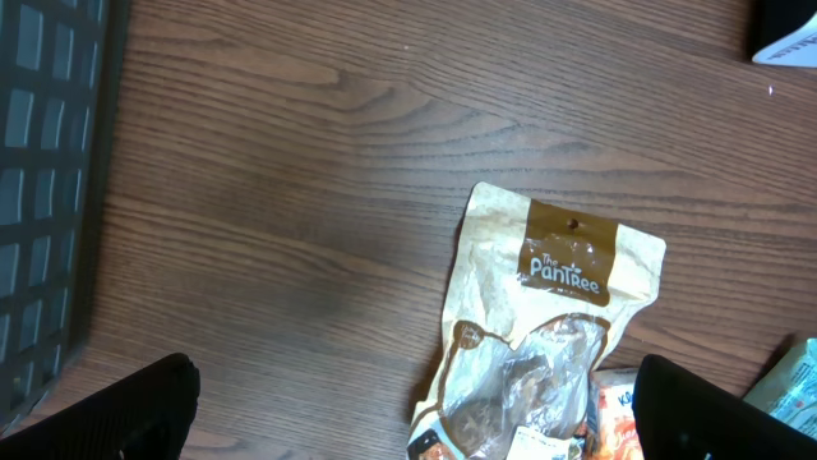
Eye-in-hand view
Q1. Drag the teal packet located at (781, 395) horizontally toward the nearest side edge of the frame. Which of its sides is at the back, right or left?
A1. left

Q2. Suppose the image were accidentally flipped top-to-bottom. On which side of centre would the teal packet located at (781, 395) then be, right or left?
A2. right

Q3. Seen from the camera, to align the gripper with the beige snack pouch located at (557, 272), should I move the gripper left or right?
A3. right

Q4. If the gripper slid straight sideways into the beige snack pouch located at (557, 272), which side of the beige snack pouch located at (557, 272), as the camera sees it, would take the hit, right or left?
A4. left

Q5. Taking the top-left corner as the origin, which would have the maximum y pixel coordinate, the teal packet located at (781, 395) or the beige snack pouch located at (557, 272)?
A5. the teal packet

